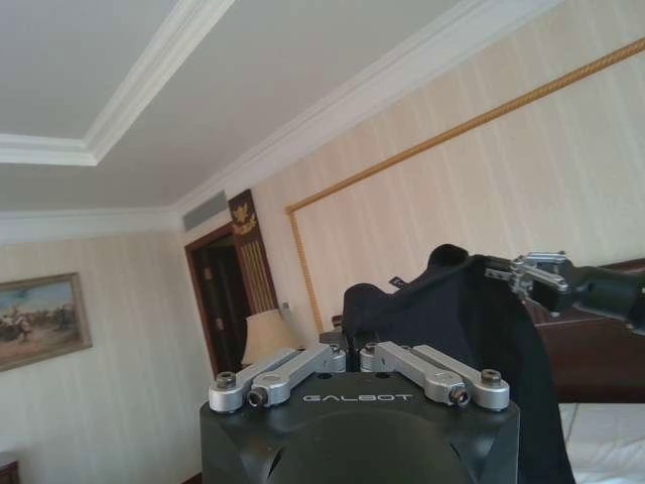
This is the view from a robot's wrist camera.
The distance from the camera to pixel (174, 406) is 339 cm.
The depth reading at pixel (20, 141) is 217 cm.
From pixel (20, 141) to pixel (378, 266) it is 212 cm.
